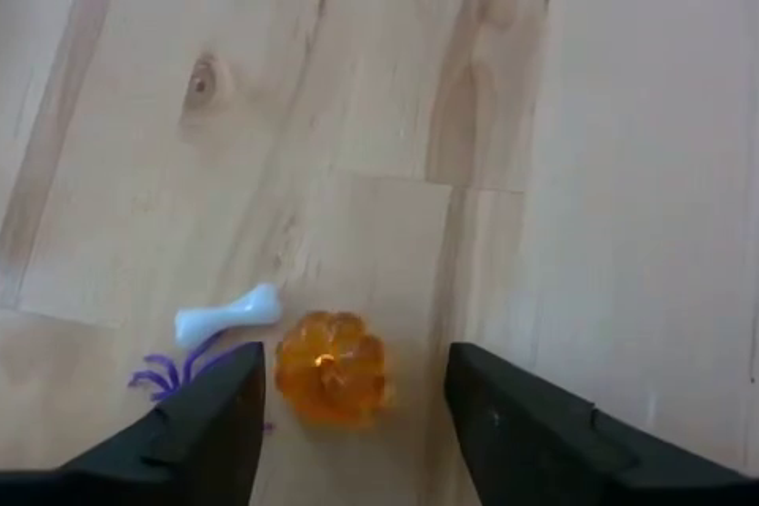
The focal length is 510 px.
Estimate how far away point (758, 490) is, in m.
0.04
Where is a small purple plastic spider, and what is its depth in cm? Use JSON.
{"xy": [147, 375], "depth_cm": 11.7}
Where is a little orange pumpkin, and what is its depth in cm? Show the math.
Pixel: (331, 356)
Edges: (332, 313), (332, 424)
Size in pixels = 424 - 313 = 111 px
Actual size ~ 2.2 cm
Distance from the camera = focal length * actual size / size in pixels = 510 * 2.2 / 111 = 10.1 cm
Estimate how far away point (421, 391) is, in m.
0.11
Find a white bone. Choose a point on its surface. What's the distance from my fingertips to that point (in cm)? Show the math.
Where the fingertips would meet: at (360, 366), depth ~ 11.0 cm
White bone: at (253, 310), depth ~ 11.4 cm
Ahead = object depth - fingertip depth = 11.4 - 11.0 = 0.4 cm
Right of the fingertips ~ -2.3 cm
Down from the fingertips ~ -1.2 cm
Total distance = sqrt(ahead**2 + right**2 + down**2) = sqrt(0.4**2 + (-2.3)**2 + (-1.2)**2) = 2.6 cm
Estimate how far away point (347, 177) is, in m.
0.12
